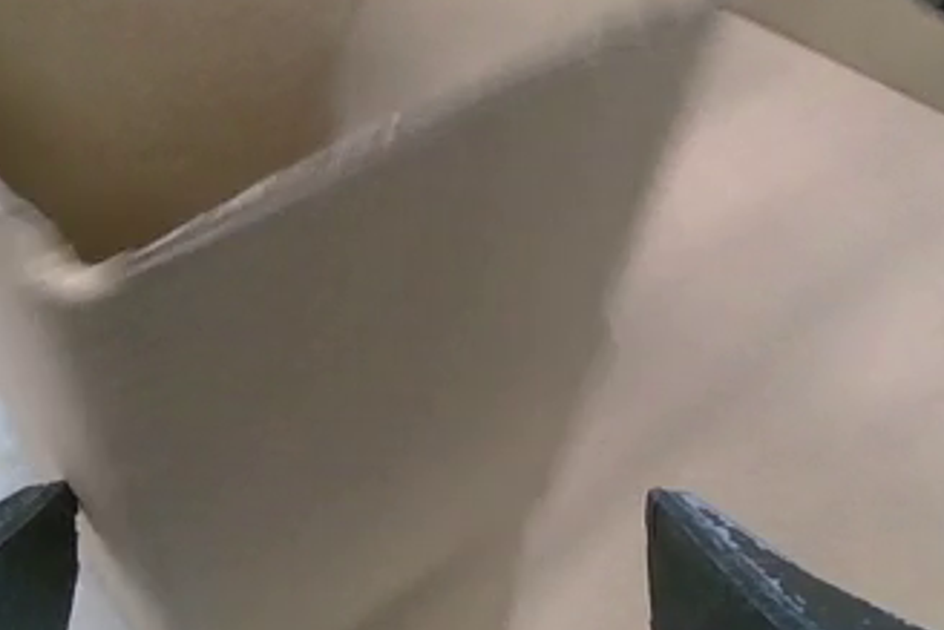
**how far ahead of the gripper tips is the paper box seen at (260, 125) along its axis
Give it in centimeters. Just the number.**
0.8

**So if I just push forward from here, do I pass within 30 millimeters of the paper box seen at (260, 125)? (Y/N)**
N

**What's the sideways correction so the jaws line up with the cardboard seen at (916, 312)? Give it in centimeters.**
16.4 to the right

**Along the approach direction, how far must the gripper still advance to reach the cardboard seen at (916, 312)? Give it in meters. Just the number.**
0.157

